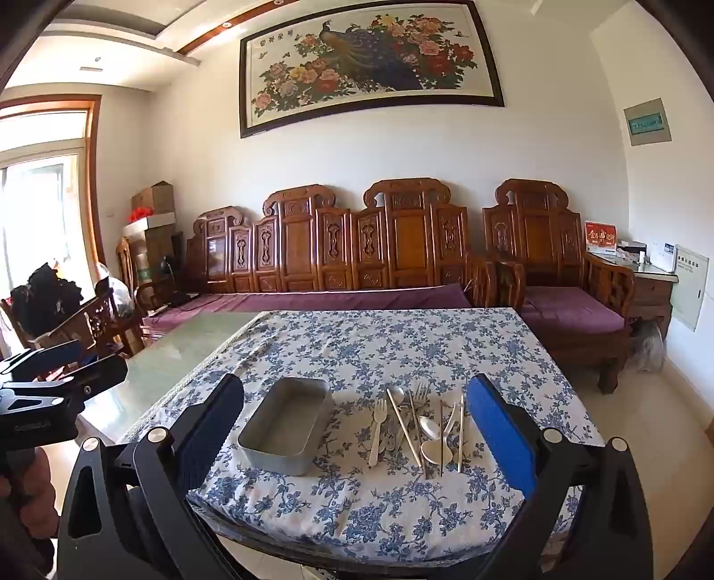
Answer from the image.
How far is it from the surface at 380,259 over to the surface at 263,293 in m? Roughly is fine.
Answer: 0.8
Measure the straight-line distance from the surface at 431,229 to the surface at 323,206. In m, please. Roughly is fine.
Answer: 0.7
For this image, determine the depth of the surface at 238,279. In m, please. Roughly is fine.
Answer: 1.9
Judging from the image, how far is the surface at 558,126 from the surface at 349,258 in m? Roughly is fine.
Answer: 1.7
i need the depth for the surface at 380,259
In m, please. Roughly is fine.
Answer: 1.6
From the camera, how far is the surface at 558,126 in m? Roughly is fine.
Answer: 1.2
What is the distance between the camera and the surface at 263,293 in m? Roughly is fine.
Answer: 1.8
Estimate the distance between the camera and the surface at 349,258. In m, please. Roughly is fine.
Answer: 1.7
